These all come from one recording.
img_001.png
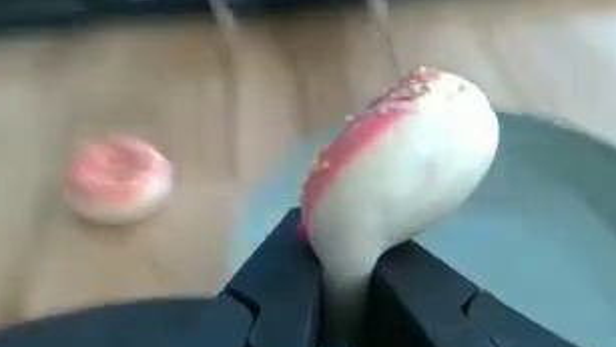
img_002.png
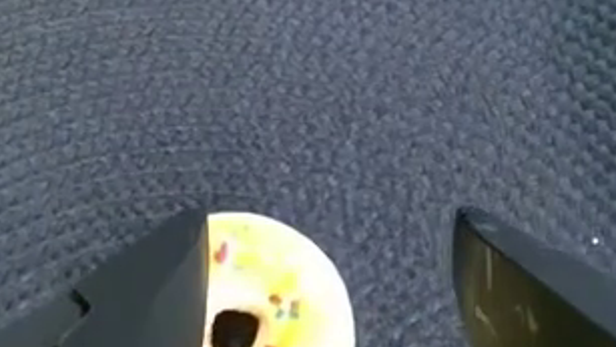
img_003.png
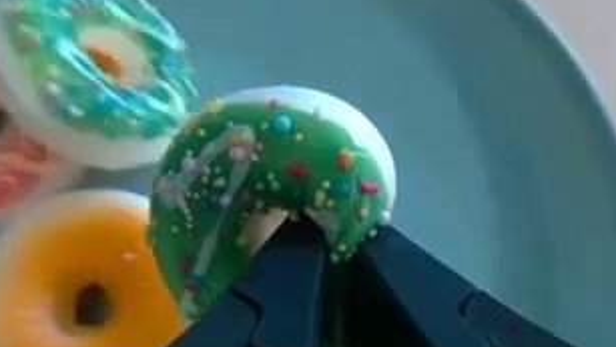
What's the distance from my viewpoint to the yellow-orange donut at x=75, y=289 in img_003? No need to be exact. 0.12 m
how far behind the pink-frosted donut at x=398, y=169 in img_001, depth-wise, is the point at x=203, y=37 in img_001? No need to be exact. 0.34 m
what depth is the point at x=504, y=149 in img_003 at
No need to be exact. 0.16 m
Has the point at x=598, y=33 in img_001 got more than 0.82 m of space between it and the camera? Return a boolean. False
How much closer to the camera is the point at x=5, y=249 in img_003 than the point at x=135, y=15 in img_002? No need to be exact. 0.04 m
